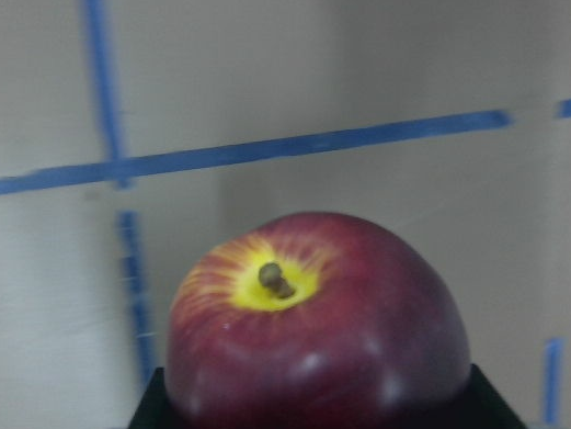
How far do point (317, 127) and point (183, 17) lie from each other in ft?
0.28

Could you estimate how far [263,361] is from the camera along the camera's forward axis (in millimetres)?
119

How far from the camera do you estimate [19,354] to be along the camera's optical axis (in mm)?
264

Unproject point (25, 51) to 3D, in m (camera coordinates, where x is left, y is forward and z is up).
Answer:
(0.122, 0.233, 0.077)

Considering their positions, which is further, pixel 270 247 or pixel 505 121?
pixel 505 121

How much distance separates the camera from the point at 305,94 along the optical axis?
258 mm

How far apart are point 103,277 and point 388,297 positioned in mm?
180

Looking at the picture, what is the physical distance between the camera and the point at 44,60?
0.24 meters

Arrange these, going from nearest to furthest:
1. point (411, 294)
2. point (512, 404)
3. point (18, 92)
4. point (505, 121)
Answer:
point (411, 294)
point (18, 92)
point (505, 121)
point (512, 404)

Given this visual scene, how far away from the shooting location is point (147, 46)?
9.52 inches

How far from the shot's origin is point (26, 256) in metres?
0.25

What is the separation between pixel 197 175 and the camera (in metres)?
0.26

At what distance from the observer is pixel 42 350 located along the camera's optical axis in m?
0.27

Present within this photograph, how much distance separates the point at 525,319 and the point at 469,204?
0.08 m

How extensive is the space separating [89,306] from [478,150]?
0.736ft

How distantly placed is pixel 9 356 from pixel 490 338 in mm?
269

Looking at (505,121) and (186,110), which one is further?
(505,121)

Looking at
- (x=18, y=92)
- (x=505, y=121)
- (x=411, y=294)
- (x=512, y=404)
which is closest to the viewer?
(x=411, y=294)

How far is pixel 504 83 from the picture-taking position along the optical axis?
0.27 metres

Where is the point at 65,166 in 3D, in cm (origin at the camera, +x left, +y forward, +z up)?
(10.9, 24.8, 2.4)

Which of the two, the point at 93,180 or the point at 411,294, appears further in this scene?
the point at 93,180

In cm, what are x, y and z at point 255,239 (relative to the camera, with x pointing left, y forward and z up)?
(0.9, 15.0, -0.7)

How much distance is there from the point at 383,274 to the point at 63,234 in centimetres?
18.3
